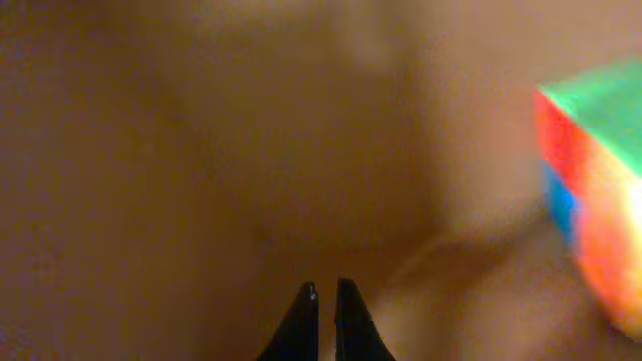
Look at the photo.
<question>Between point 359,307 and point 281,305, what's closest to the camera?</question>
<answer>The nearer one is point 359,307.</answer>
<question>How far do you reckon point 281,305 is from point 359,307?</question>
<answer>That's roughly 5.0 cm.</answer>
